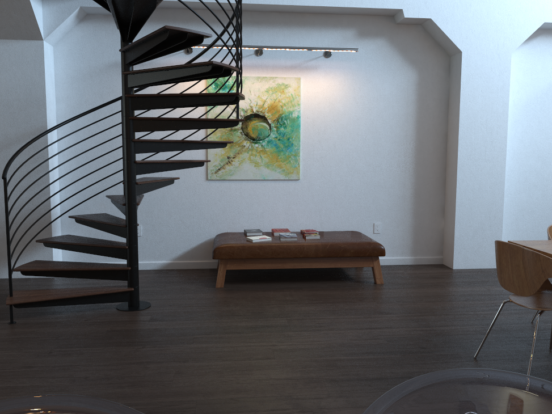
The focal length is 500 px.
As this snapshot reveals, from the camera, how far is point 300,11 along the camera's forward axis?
5769mm

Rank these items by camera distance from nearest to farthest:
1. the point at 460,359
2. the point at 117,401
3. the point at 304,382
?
the point at 117,401 < the point at 304,382 < the point at 460,359

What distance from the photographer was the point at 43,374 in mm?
3125

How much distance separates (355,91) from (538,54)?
2343 millimetres

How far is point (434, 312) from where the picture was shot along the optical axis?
14.3ft

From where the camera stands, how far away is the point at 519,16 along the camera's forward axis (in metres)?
5.78

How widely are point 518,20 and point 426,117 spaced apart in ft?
4.80

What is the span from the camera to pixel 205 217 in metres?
5.97

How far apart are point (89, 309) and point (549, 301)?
359 cm

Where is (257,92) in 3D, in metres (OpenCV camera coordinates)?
(-0.22, -1.33, 5.87)

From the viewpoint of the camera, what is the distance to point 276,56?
5853mm

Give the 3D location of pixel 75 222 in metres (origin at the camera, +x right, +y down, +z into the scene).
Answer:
(-2.32, 0.18, 5.83)

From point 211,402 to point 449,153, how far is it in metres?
4.50

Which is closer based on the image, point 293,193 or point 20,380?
point 20,380

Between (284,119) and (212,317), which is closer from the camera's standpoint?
(212,317)

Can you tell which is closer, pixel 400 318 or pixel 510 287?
pixel 510 287

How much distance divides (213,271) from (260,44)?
269cm

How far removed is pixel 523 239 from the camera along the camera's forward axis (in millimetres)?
6392

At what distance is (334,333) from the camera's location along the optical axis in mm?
3845

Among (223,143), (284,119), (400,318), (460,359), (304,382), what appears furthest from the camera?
(284,119)

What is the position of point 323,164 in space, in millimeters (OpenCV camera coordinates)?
(573, -508, 6042)

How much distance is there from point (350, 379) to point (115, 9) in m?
2.97

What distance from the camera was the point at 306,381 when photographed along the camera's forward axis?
3027mm
